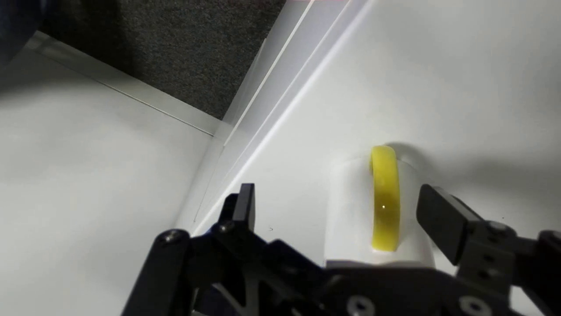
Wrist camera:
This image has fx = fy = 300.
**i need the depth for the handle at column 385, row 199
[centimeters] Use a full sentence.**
From the lens, the handle at column 385, row 199 is about 18.3 centimeters away.

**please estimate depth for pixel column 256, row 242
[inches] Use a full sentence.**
The camera is separated from pixel column 256, row 242 by 4.1 inches.

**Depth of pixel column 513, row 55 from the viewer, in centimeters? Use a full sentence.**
Pixel column 513, row 55 is at a depth of 17.3 centimeters.

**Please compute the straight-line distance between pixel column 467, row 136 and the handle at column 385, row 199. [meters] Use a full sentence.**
Between pixel column 467, row 136 and the handle at column 385, row 199, the distance is 0.093 meters.

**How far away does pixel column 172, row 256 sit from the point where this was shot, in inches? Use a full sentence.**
Pixel column 172, row 256 is at a depth of 3.8 inches.

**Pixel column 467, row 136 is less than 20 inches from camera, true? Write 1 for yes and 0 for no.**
1

